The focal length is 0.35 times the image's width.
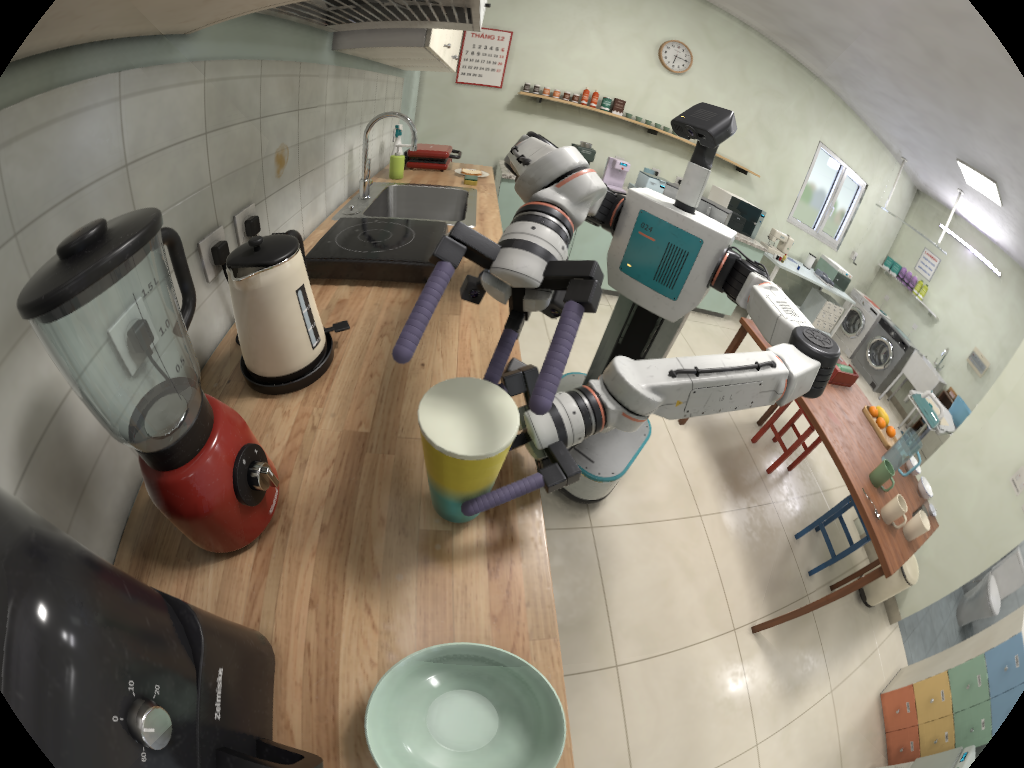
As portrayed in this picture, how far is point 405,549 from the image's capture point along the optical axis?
0.39m

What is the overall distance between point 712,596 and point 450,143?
3.32 m

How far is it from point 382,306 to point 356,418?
30.5 cm

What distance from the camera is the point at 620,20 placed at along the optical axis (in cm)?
162.2

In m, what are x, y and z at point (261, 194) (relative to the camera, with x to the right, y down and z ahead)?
(-0.574, -0.434, 0.603)

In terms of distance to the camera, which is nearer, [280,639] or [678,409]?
[280,639]

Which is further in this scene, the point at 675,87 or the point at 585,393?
the point at 675,87

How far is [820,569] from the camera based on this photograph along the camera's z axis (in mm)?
1225

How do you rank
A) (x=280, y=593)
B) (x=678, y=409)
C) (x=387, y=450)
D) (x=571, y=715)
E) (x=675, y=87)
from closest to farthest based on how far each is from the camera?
(x=280, y=593), (x=678, y=409), (x=387, y=450), (x=571, y=715), (x=675, y=87)

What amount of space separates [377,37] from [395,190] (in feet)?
2.60

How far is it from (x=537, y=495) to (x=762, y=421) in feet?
7.53

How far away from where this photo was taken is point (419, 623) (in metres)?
0.33

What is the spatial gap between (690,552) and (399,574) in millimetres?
1479

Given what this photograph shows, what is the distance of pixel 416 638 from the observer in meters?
0.31

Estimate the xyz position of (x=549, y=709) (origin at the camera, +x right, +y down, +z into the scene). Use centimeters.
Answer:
(3.5, 30.3, 23.7)

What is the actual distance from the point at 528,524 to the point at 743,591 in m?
1.53

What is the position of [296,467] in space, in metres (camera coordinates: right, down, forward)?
(-0.299, 0.116, 0.428)

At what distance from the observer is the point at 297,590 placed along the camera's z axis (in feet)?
1.04

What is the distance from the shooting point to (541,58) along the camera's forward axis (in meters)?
1.89

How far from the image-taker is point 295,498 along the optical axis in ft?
1.30

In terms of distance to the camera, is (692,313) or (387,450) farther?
(692,313)

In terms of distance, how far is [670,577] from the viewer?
1.27 m

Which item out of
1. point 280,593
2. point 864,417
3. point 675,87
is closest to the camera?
point 280,593
